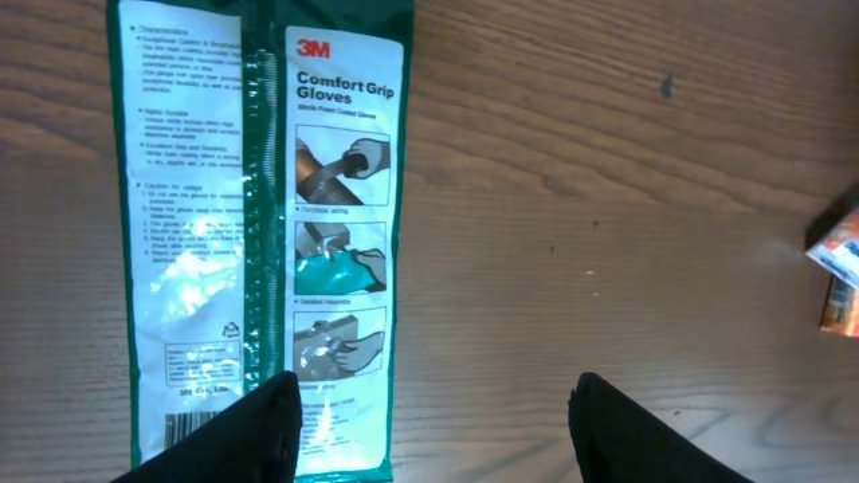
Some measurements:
* **the barcode L/R of the fingertips:** left
* **side shift to align with the packet seen at <261, 85> (centimetres; use signs: + is right):** -8.1
* **forward reach from the fingertips to the packet seen at <261, 85> (centimetres):** 14.6
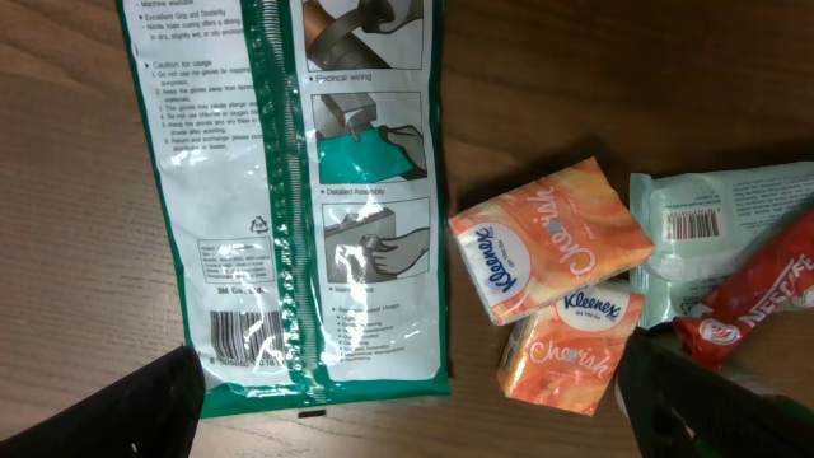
* **the barcode seen at <247, 331> L/R of the fingertips:** left
* **side shift to align with the red packet seen at <772, 281> (centimetres; positive means right):** 17.3
* **forward reach from the fingertips to the red packet seen at <772, 281> (centimetres):** 9.4
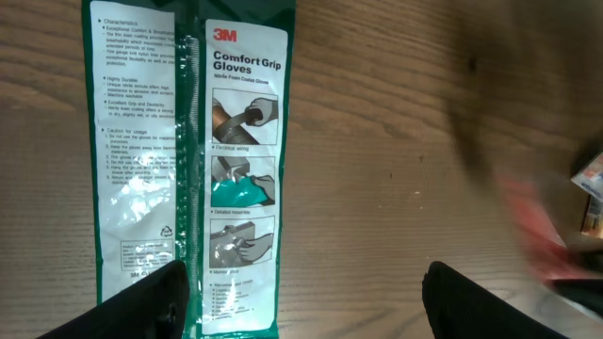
* **the packet seen at <189, 57> L/R of the fingertips:** left
* **forward reach from the fingertips to the packet seen at <189, 57> (centimetres):** 14.8
